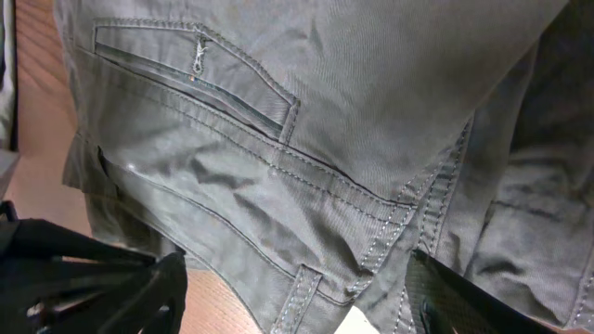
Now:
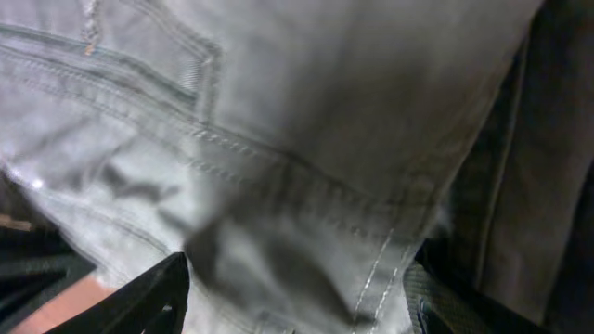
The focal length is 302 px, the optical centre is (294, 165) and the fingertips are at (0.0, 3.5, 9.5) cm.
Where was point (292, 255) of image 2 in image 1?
[330, 230]
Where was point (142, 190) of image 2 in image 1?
[221, 179]
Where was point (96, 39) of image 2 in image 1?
[198, 73]
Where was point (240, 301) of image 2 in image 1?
[287, 257]
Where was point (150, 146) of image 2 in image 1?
[234, 150]
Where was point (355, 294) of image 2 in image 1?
[362, 255]
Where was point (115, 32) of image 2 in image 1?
[215, 71]
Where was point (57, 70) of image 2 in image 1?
[159, 88]
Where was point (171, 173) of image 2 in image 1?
[248, 170]
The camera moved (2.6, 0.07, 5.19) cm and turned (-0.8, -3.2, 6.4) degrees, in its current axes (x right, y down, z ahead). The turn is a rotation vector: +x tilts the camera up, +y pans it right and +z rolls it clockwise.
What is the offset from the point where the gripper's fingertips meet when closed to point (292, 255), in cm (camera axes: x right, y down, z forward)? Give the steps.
In image 1: (330, 230)
Lens distortion: small
Without the rotation = (330, 230) rotated by (0.8, 3.2, -6.4) degrees = (354, 221)
Parallax in x = 354 - 292 = 62 px
Pixels from centre = 354 - 294 = 60 px
Depth = (focal length * move right - pixels from centre * move ahead) / parallax = (302 * 2.6 - 60 * 5.19) / 62 = (785.2 - 311.4) / 62 = 473.8 / 62 = 7.6 cm
Right of the camera = (x - centre x) * depth / focal length = (292 - 294) * 7.6 / 302 = -0.1 cm
Down from the camera = (y - centre y) * depth / focal length = (255 - 165) * 7.6 / 302 = 2.3 cm
Offset = (right, down, depth) - fingertips = (-0.1, 2.3, 7.6) - (0.0, 3.5, 9.5) = (-0.1, -1.2, -1.9) cm
Would closing now pinch that exact spot? no
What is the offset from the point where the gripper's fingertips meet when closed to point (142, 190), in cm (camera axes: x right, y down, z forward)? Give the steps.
In image 1: (221, 179)
Lens distortion: small
Without the rotation = (221, 179) rotated by (0.8, 3.2, -6.4) degrees = (240, 182)
Parallax in x = 240 - 142 = 98 px
Pixels from centre = 240 - 294 = -54 px
Depth = (focal length * move right - pixels from centre * move ahead) / parallax = (302 * 2.6 - (-54) * 5.19) / 98 = (785.2 - (-280.26)) / 98 = 1065.46 / 98 = 10.9 cm
Right of the camera = (x - centre x) * depth / focal length = (142 - 294) * 10.9 / 302 = -5.5 cm
Down from the camera = (y - centre y) * depth / focal length = (190 - 165) * 10.9 / 302 = 0.9 cm
Offset = (right, down, depth) - fingertips = (-5.5, 0.9, 10.9) - (0.0, 3.5, 9.5) = (-5.5, -2.6, 1.4) cm
Would closing now pinch that exact spot? no
